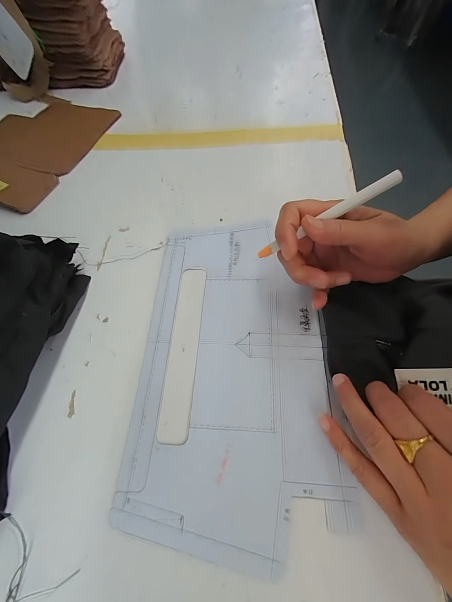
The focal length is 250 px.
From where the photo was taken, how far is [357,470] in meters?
0.156

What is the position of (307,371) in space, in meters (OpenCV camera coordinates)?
(0.070, 0.060, 0.212)

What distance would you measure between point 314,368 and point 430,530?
0.108 metres

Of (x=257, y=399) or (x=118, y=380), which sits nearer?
(x=257, y=399)

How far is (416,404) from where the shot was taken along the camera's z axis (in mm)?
151

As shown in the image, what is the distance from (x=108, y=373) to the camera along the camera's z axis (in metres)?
0.226

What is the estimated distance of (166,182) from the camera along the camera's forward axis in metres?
0.340

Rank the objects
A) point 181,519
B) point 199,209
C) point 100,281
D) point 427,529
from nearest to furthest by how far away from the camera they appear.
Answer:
point 427,529, point 181,519, point 100,281, point 199,209

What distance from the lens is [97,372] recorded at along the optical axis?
22.5 cm

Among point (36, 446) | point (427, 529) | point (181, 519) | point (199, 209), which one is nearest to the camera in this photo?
point (427, 529)

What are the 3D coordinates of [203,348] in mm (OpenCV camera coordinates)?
(-21, 43, 226)

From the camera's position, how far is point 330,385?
0.675 feet

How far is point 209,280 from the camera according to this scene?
0.261 meters

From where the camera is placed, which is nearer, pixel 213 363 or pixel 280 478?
pixel 280 478

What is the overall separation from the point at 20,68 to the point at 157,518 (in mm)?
657

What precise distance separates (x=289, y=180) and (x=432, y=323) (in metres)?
0.241

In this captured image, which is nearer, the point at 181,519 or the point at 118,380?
the point at 181,519

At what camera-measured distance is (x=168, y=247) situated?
0.931ft

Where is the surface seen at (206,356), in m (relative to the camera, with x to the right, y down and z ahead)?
(-0.017, 0.050, 0.222)

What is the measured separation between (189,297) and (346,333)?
0.149 metres

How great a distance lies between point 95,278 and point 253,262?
172 mm

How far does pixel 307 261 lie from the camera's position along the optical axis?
218 mm

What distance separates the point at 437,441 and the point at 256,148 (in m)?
0.372
